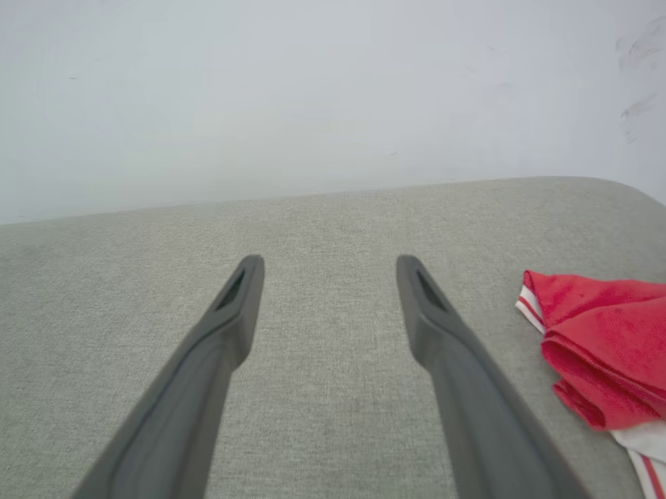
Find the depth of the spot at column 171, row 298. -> 28.2cm
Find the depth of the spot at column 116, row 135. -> 56.1cm
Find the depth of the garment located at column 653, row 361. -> 16.8cm
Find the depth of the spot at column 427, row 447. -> 17.7cm
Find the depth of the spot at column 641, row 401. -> 16.2cm
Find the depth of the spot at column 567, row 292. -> 22.6cm
